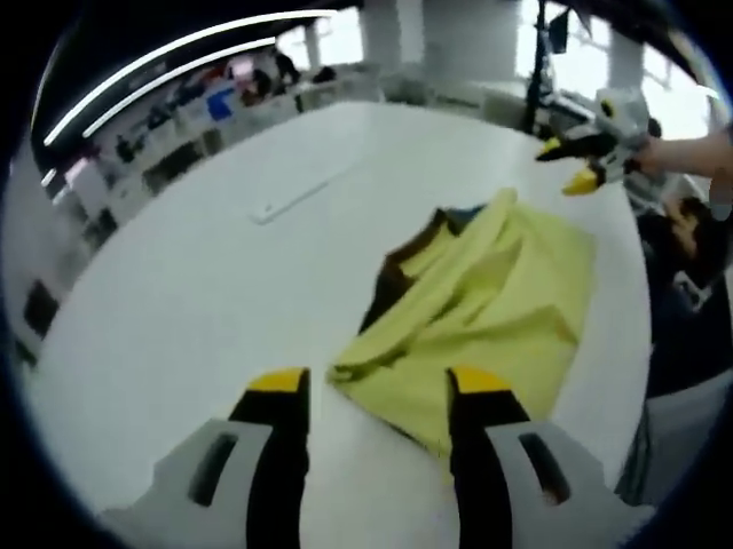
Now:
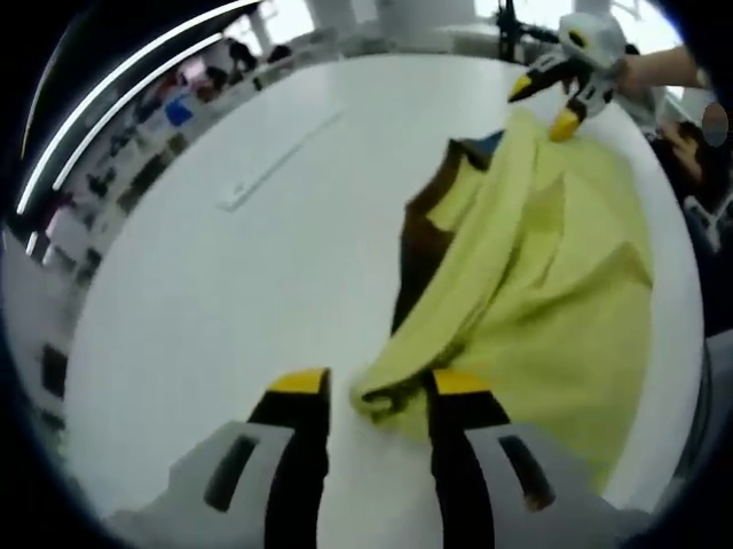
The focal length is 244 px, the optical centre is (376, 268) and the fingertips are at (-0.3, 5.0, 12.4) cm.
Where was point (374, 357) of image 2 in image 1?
[346, 345]
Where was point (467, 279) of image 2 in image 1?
[415, 311]
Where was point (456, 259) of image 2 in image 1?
[412, 297]
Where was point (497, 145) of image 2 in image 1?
[474, 217]
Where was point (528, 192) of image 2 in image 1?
[482, 257]
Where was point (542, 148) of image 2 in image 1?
[512, 223]
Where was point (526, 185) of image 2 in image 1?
[482, 252]
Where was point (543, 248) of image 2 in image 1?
[478, 299]
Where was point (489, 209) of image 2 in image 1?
[448, 266]
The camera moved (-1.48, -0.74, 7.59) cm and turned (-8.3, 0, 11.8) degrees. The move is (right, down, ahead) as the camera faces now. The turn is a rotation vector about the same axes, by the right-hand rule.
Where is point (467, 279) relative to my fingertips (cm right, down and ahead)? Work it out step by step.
In image 1: (415, 311)
Lens distortion: too large to triangulate
Depth by eye: about 13.1 cm
Right of the camera: about 5.2 cm
Down from the camera: about 0.7 cm
Offset = (right, down, depth) - fingertips = (5.2, 0.7, 13.1) - (-0.3, 5.0, 12.4) = (5.5, -4.3, 0.7) cm
Would closing now pinch that exact spot? no
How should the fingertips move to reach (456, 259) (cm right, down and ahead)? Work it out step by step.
In image 1: (412, 297)
Lens distortion: small
Without the rotation = (412, 297) rotated by (8.3, 0, -11.8) degrees = (413, 254)
Shift in x = 413 - 456 = -43 px
Pixels from centre = 413 - 376 = 37 px
Depth = (focal length * move right - pixels from centre * move ahead) / shift = (244 * (-1.48) - 37 * 7.59) / (-43) = (-361.12 - 280.83) / (-43) = -641.95 / (-43) = 14.9 cm
Right of the camera: about 5.1 cm
Down from the camera: about -0.6 cm
Offset = (right, down, depth) - fingertips = (5.1, -0.6, 14.9) - (-0.3, 5.0, 12.4) = (5.4, -5.6, 2.5) cm
Would closing now pinch that exact spot? no
